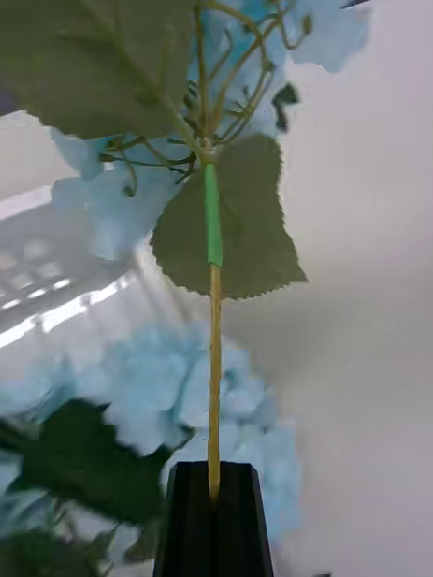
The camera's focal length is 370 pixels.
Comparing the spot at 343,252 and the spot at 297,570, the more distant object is the spot at 343,252.
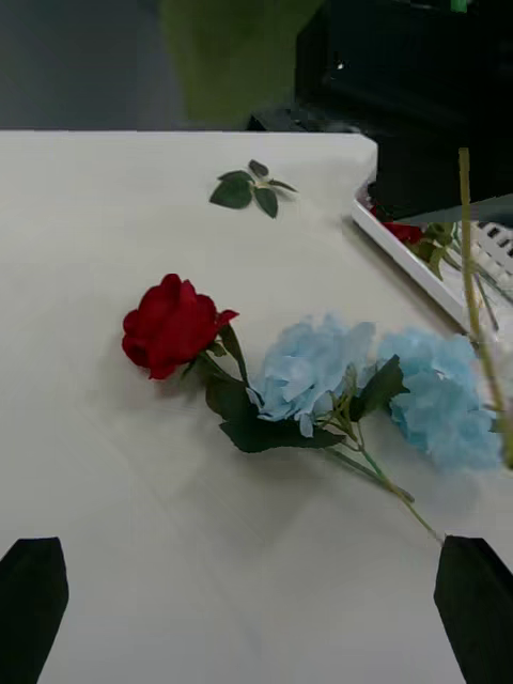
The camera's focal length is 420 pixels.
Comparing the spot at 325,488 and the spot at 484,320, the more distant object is the spot at 484,320.
